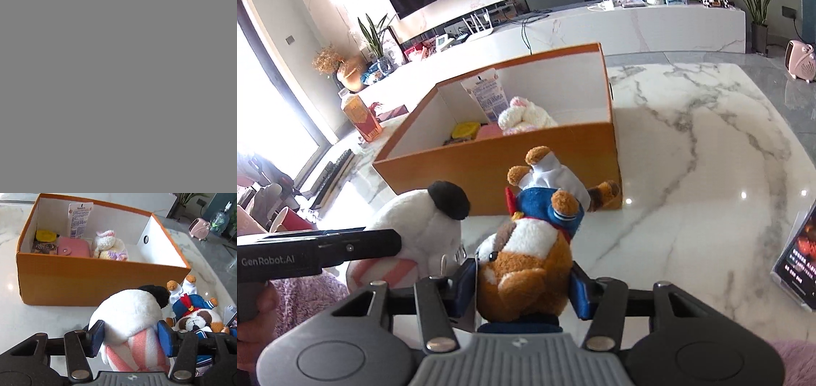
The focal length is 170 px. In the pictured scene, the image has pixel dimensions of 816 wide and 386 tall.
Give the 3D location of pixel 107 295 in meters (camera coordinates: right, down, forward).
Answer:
(-0.017, 0.010, 0.279)

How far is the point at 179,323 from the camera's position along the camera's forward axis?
22.8 cm

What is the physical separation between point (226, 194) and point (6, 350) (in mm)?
2864

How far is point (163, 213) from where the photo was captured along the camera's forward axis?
184.6 cm

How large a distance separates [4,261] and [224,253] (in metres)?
2.33

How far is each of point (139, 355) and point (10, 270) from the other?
29.5 centimetres

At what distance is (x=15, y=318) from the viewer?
0.786 ft

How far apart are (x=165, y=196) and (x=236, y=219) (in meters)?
1.42

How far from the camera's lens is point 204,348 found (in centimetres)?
8.6

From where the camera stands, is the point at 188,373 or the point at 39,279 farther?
the point at 39,279

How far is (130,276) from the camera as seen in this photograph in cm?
25.5

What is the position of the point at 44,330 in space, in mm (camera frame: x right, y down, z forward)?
(-114, 63, 247)

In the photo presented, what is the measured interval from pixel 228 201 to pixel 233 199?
0.12m

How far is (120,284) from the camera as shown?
0.26 m

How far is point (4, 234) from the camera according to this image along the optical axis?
0.34 meters

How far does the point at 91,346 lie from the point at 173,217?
2.19m

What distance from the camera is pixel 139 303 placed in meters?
0.14

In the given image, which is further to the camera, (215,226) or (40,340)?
(215,226)

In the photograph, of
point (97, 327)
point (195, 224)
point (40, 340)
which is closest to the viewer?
point (40, 340)

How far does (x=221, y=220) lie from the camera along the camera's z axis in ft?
6.88

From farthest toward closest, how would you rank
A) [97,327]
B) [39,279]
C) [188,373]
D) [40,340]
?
1. [39,279]
2. [97,327]
3. [40,340]
4. [188,373]

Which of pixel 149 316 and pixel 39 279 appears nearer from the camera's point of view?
pixel 149 316

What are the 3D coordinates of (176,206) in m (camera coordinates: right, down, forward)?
(0.692, -1.004, 1.862)
